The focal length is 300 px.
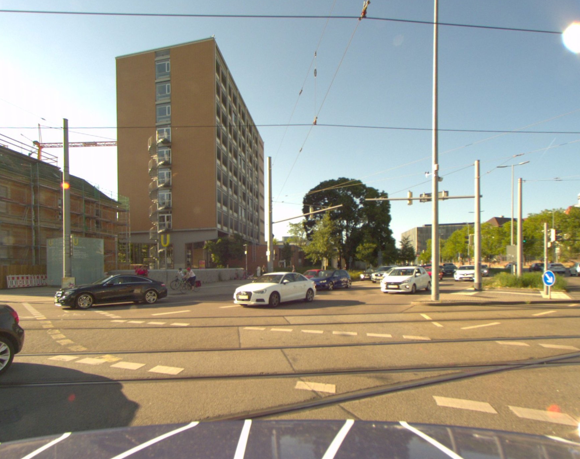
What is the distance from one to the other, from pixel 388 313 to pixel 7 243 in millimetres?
31460

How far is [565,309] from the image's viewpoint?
12.5 metres

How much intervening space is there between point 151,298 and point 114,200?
32.4 metres

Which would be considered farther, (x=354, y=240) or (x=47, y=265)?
(x=354, y=240)

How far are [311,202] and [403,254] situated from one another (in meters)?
21.7

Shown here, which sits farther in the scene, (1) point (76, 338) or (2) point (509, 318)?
(2) point (509, 318)

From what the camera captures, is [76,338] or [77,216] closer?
[76,338]

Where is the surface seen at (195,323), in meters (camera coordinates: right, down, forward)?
(-2.81, 2.76, 8.34)

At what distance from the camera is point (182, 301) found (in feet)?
50.4

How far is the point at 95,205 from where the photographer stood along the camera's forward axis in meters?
34.9

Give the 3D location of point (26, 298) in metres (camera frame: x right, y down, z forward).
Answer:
(-15.69, 3.99, 15.55)

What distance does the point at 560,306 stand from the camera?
12758 mm

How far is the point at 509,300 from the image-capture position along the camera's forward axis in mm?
15598

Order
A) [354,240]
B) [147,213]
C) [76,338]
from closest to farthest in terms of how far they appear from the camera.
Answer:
[76,338] < [147,213] < [354,240]

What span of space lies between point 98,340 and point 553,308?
1565 centimetres

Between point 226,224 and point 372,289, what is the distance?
34.7m

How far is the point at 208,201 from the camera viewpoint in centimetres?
4790

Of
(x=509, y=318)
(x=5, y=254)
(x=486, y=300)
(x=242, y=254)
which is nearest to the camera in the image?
(x=509, y=318)

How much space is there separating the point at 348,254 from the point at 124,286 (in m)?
53.3

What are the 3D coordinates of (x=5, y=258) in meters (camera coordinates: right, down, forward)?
(-26.55, 2.46, 24.55)

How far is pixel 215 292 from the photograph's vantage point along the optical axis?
20842mm

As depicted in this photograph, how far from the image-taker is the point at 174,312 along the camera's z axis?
34.9 ft

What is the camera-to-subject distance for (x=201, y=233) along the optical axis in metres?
47.9
